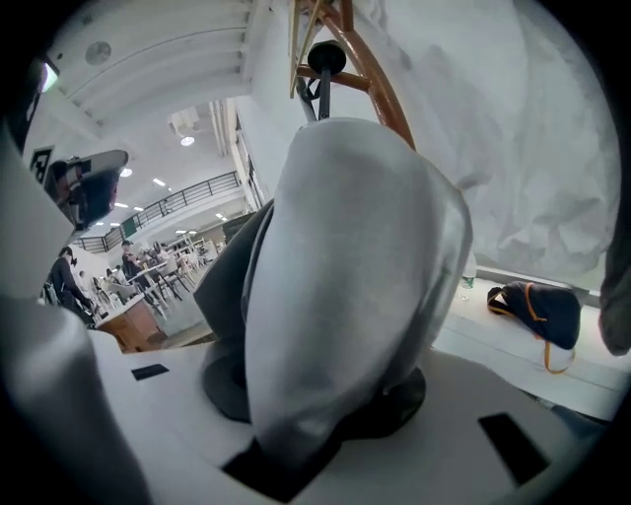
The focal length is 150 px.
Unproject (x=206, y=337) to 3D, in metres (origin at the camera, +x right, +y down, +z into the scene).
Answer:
(-1.039, 0.809, 1.099)

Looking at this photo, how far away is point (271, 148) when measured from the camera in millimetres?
1478

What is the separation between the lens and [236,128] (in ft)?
13.689

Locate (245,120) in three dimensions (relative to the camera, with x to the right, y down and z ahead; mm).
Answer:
(-1278, -2337, 1986)

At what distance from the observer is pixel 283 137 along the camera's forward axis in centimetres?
115.4

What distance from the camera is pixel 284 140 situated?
3.792 feet

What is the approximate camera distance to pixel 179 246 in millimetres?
5372

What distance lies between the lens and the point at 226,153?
216.71 inches

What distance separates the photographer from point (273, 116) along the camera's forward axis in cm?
112.6

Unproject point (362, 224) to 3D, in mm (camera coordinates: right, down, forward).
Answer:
(17, -10, 53)

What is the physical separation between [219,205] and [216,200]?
0.269 metres

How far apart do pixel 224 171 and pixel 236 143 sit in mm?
1357

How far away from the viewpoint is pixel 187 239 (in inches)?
222.49

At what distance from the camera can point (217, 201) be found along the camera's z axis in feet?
18.999
